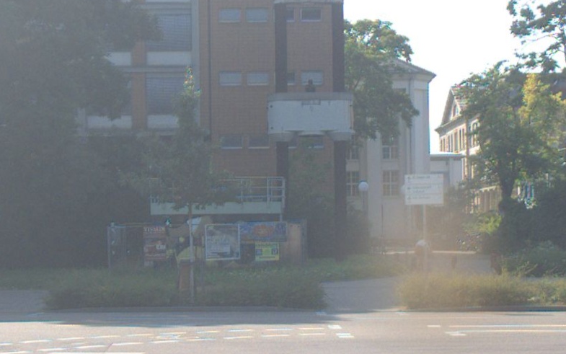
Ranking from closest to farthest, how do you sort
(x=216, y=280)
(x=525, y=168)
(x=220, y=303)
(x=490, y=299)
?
(x=490, y=299) < (x=220, y=303) < (x=216, y=280) < (x=525, y=168)

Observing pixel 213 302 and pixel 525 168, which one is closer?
pixel 213 302

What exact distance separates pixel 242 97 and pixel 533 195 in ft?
60.9

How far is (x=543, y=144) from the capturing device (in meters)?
66.0

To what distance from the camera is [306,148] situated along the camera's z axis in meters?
57.6

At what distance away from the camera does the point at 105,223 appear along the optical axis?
162 ft

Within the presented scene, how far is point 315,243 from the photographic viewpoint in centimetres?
5192

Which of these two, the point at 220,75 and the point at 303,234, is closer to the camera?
the point at 303,234

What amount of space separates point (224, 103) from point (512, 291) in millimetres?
41864

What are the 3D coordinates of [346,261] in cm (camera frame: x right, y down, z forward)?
(245, 310, 4467)

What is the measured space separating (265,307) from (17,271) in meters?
20.2

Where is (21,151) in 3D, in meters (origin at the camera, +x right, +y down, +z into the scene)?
(-9.50, -0.89, 42.58)

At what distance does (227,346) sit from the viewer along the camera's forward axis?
1836cm

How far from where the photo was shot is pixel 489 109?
218 feet

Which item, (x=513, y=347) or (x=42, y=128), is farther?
(x=42, y=128)

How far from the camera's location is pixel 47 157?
2091 inches

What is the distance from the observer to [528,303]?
29598mm

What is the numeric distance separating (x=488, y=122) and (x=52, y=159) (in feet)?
98.1

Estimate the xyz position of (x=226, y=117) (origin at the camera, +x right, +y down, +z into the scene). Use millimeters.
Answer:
(-3393, -3424, 69850)

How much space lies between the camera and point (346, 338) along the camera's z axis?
64.6 feet

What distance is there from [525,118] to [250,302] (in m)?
42.2

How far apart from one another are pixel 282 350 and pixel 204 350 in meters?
1.50

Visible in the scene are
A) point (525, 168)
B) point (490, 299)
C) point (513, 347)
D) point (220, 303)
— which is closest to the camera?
point (513, 347)
